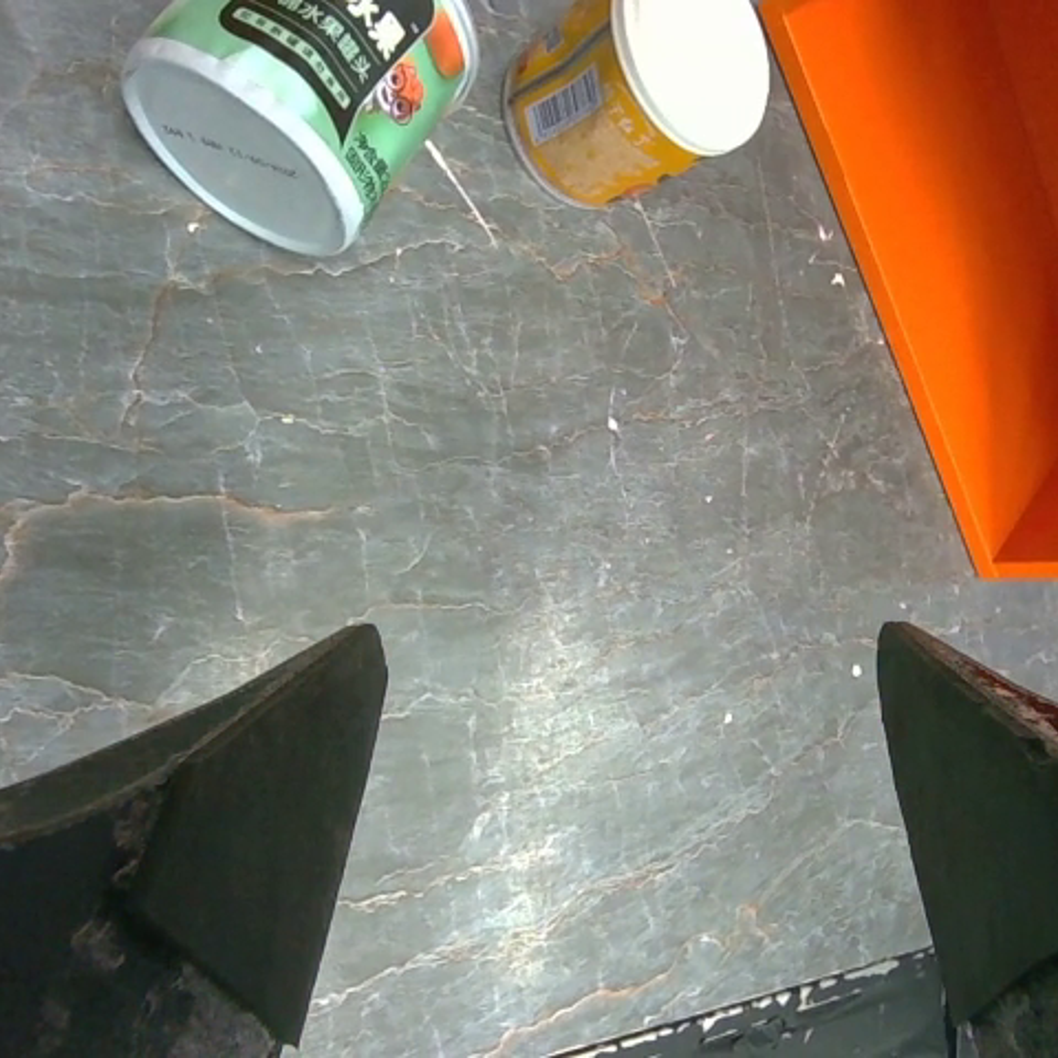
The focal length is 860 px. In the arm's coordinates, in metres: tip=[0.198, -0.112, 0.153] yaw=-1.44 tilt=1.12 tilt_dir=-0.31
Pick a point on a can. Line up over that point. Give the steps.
Can: pixel (285, 109)
Spot straight below the gripper: (310, 622)
Error right in the image: about -0.033 m
Error up in the image: about 0.121 m
Image right, in the arm's axes = (cos(yaw), sin(yaw)) = (cos(-1.44), sin(-1.44)) = (0.130, -0.991)
Image up, in the arm's axes = (-sin(yaw), cos(yaw)) = (0.991, 0.130)
Move = error right * image right + error up * image up = -0.033 * (0.130, -0.991) + 0.121 * (0.991, 0.130) = (0.116, 0.048) m
Goal = tip + move = (0.198, -0.112) + (0.116, 0.048) = (0.314, -0.064) m
Length of the move = sqrt(0.116^2 + 0.048^2) = 0.126 m
Lined up to begin with (within 0.02 m)? 0.126 >= 0.02, so no
